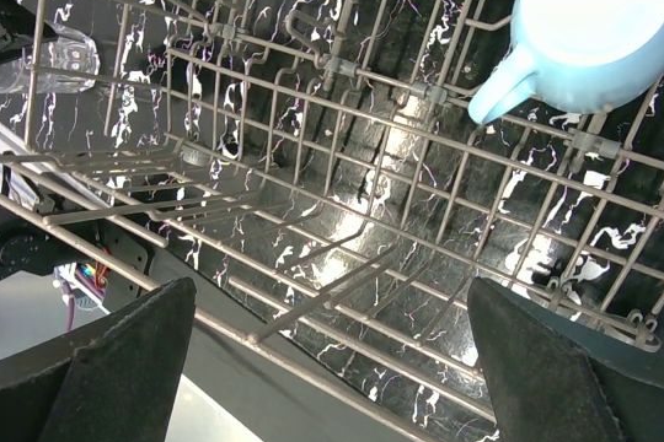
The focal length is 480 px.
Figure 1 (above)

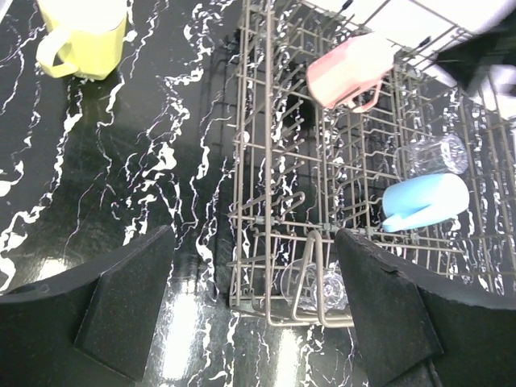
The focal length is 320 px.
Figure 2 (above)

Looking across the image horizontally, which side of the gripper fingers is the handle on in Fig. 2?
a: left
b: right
a

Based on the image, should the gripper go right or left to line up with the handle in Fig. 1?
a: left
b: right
b

